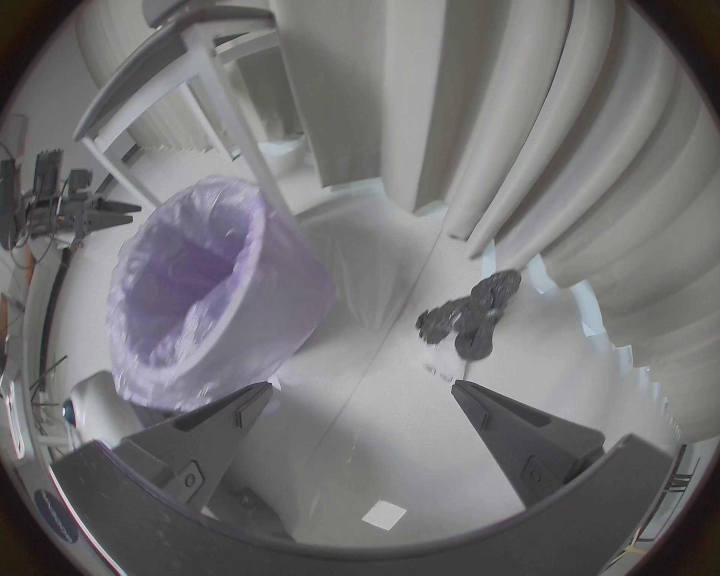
Report the depth value at the point at <502, 141>.
A: 0.106 meters
B: 0.170 meters
-> B
What's the camera depth reading for the point at <404, 339>?
A: 0.339 meters
B: 0.553 meters
-> A
Which is nearer to the camera, would you say: the point at <436, 269> or the point at <361, 462>?
A: the point at <361, 462>
B: the point at <436, 269>
-> A
What's the distance to the point at <373, 395> from the camera position?
A: 0.602 meters
B: 1.173 meters
C: 2.284 meters
D: 0.309 meters
-> D
From the camera, how far is the point at <407, 220>?
A: 0.425 meters
B: 0.040 meters
C: 0.194 meters
D: 0.088 meters
-> A
Give the 3D distance separating the point at <255, 206> and the point at <361, 462>.
A: 0.403 meters
B: 0.215 meters
-> A
